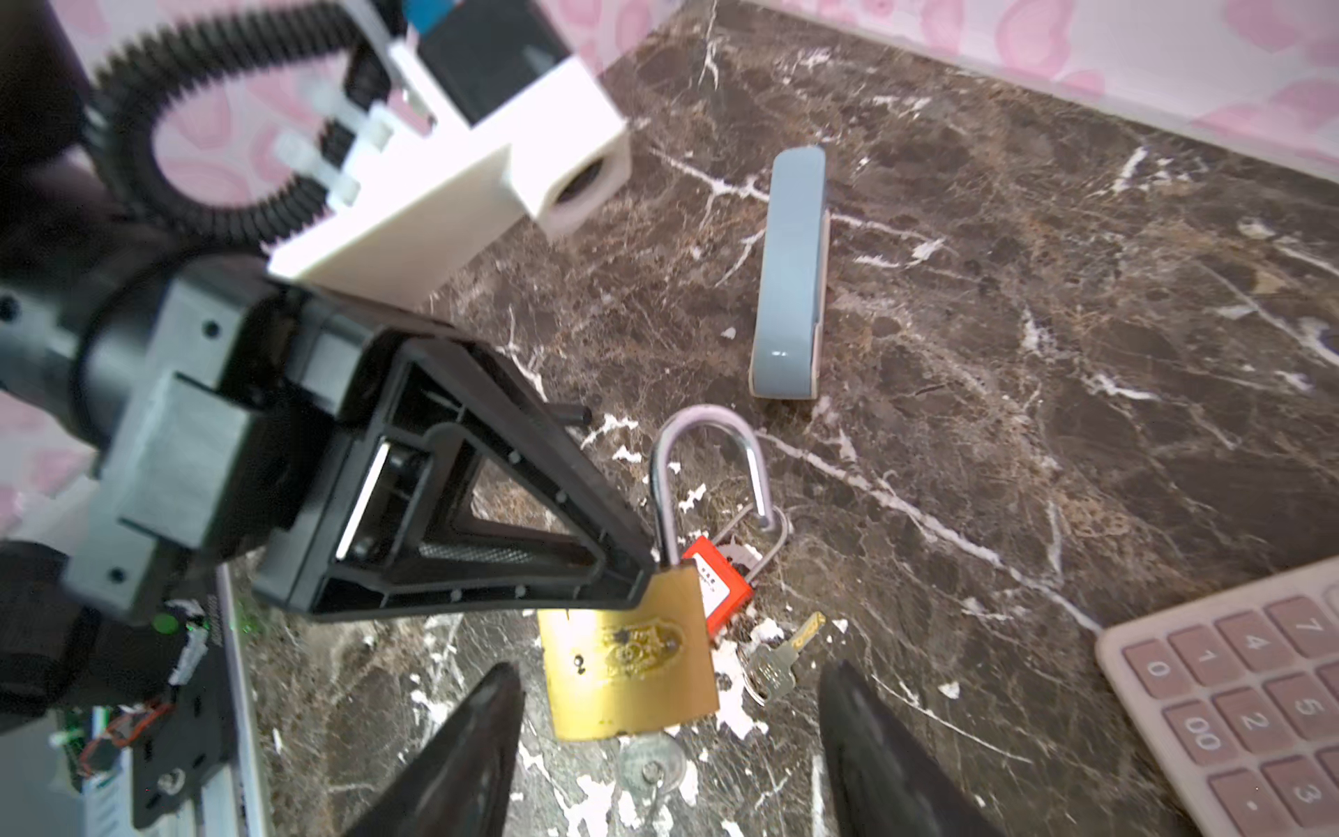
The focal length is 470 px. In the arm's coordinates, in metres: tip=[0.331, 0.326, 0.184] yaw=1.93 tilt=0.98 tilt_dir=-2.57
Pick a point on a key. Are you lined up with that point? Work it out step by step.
Key: at (775, 672)
Where the gripper would land, going straight down: (708, 687)
Error right in the picture ~ 0.008 m
Error up in the picture ~ 0.007 m
Picture right, in the arm's axes = (cos(yaw), sin(yaw)) = (cos(1.93), sin(1.93)) = (-0.352, 0.936)
Picture up, in the arm's axes = (-sin(yaw), cos(yaw)) = (-0.936, -0.352)
Move = error right * picture right + error up * picture up = 0.008 * (-0.352, 0.936) + 0.007 * (-0.936, -0.352) = (-0.009, 0.005) m
Goal = tip + move = (0.331, 0.326) + (-0.009, 0.005) = (0.322, 0.331) m
Length of the move = sqrt((-0.009)**2 + 0.005**2) = 0.010 m
Lined up (within 0.02 m)? 0.010 < 0.02, so yes
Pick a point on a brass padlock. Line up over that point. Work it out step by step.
Brass padlock: at (626, 667)
Where the gripper would land, going straight down: (708, 687)
Error right in the picture ~ -0.020 m
Error up in the picture ~ 0.006 m
Picture right, in the arm's axes = (cos(yaw), sin(yaw)) = (cos(1.93), sin(1.93)) = (-0.352, 0.936)
Picture up, in the arm's axes = (-sin(yaw), cos(yaw)) = (-0.936, -0.352)
Move = error right * picture right + error up * picture up = -0.020 * (-0.352, 0.936) + 0.006 * (-0.936, -0.352) = (0.001, -0.021) m
Goal = tip + move = (0.331, 0.326) + (0.001, -0.021) = (0.332, 0.305) m
Length of the move = sqrt(0.001**2 + (-0.021)**2) = 0.021 m
Already lined up (within 0.02 m)? 0.021 >= 0.02, so no
